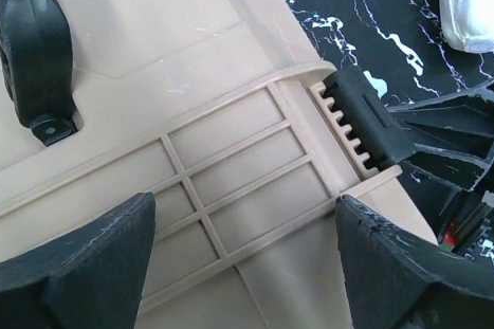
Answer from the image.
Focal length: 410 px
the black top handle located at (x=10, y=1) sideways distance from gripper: left by 3.1 in
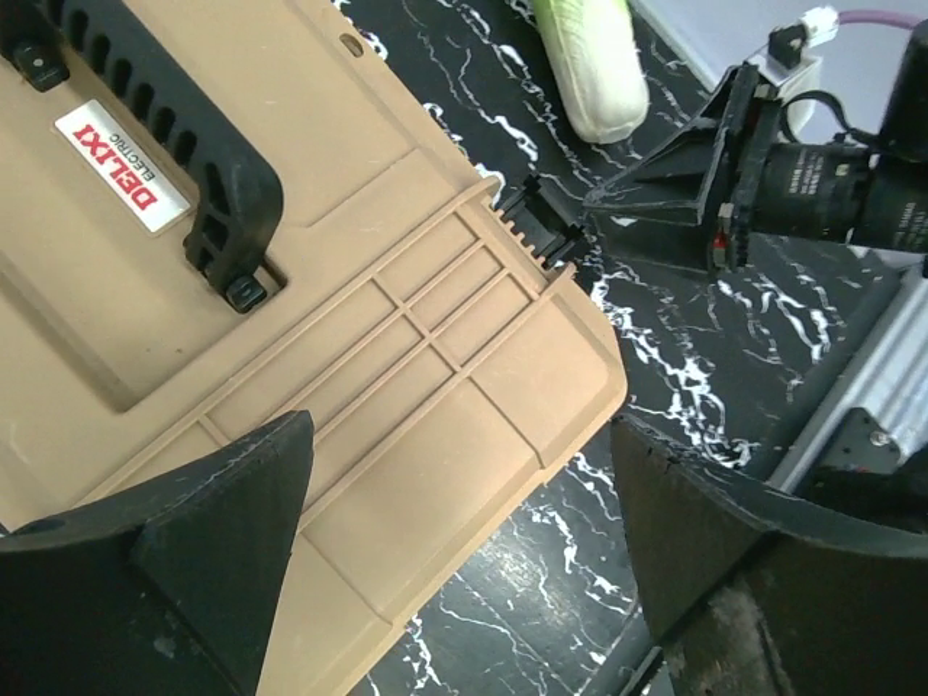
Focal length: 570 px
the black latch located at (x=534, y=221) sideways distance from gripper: right by 1.7 in
